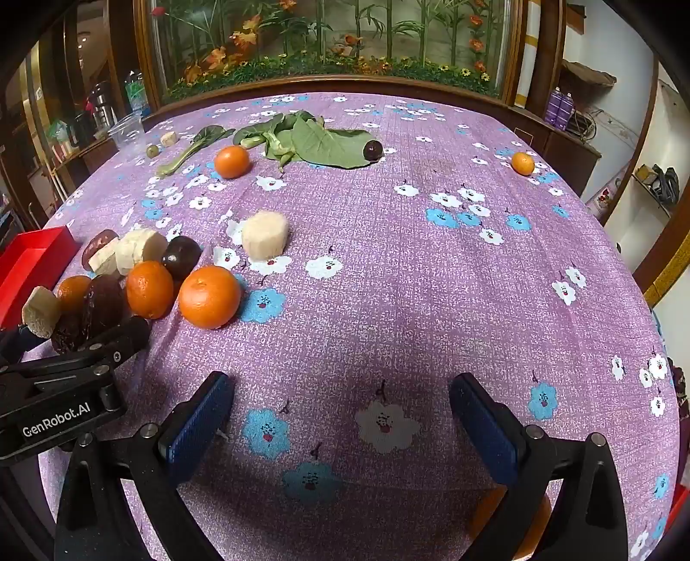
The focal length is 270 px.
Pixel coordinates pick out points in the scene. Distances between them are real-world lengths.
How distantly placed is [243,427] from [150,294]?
8.5cm

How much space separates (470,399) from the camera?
8.8 centimetres

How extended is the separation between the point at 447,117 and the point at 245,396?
0.519 meters

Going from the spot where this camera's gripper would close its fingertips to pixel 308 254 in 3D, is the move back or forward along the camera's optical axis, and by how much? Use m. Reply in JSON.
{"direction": "forward", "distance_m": 0.031}

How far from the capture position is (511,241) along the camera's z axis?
17.1 centimetres

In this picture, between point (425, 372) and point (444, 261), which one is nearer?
point (425, 372)

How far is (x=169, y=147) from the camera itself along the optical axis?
323mm

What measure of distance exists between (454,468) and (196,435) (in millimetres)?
102

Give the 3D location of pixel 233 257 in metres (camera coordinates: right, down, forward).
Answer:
(-0.069, -0.026, 0.161)

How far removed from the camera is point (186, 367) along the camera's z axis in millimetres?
114

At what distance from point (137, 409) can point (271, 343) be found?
0.276 feet

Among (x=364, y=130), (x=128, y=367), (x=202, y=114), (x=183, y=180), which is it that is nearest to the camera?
(x=128, y=367)

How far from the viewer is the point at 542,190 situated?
231mm

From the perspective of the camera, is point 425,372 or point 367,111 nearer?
point 425,372

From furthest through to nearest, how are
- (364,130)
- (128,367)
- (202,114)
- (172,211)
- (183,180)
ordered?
(202,114)
(364,130)
(183,180)
(172,211)
(128,367)

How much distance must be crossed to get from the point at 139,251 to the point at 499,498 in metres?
0.235

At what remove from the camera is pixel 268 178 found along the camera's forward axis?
0.214 meters

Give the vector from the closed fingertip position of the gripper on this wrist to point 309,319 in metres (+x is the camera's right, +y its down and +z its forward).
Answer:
(-0.017, -0.026, 0.004)

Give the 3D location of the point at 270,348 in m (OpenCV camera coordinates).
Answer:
(-0.034, 0.024, 0.123)

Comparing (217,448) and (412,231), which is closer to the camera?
(217,448)

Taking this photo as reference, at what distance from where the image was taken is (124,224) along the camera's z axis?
0.194 metres

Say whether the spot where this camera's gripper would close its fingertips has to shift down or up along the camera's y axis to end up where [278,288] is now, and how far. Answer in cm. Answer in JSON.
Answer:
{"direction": "up", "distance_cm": 4.2}

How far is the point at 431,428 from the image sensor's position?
10.0cm

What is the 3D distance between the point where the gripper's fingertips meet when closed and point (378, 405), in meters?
0.029

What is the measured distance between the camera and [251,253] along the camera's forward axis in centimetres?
15.3

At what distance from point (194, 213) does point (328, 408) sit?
7.28 inches

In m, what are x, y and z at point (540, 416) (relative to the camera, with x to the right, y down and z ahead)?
(0.102, 0.060, 0.096)
